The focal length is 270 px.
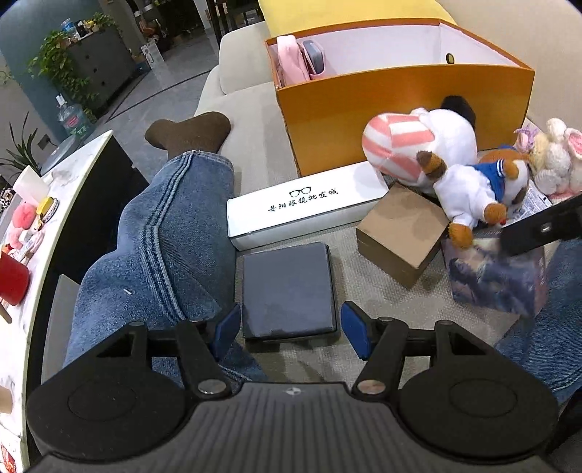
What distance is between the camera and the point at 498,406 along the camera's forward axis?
4.2 centimetres

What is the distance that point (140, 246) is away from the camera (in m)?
0.16

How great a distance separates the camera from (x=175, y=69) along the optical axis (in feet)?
7.35

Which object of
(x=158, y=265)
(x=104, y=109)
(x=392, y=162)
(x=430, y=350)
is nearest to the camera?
(x=430, y=350)

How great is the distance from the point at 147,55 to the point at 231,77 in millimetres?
3404

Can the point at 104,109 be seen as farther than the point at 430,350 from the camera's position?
Yes

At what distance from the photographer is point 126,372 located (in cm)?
5.8

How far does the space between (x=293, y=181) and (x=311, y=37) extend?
24.6cm

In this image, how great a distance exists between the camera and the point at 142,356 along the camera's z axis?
0.07m

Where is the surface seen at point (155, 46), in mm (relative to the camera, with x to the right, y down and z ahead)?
(-1810, -2653, 2546)

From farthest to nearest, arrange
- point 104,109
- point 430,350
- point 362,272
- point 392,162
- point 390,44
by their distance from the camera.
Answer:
point 104,109 → point 390,44 → point 362,272 → point 392,162 → point 430,350

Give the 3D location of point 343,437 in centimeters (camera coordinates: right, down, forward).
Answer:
(1.0, 3.9, 4.4)

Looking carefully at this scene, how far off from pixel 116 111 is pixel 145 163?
1.56m

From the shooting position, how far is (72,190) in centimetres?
50.4

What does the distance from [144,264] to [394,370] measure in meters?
0.15

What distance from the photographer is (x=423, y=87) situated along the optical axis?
194mm

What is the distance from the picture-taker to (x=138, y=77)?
2.59 metres

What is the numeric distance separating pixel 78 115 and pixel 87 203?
2.21 m

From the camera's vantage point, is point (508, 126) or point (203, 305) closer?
point (203, 305)

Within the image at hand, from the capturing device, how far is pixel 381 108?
0.21 meters

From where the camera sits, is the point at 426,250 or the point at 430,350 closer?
the point at 430,350

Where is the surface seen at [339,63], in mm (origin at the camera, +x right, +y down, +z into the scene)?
(75, -282, 350)

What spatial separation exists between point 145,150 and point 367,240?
1518mm
